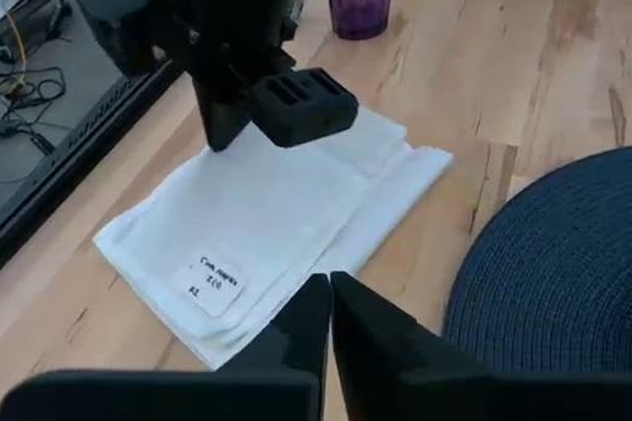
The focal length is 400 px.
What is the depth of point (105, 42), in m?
0.179
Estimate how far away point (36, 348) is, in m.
0.283
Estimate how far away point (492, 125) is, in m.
0.332
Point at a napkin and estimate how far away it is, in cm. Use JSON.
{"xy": [267, 233], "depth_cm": 30.7}
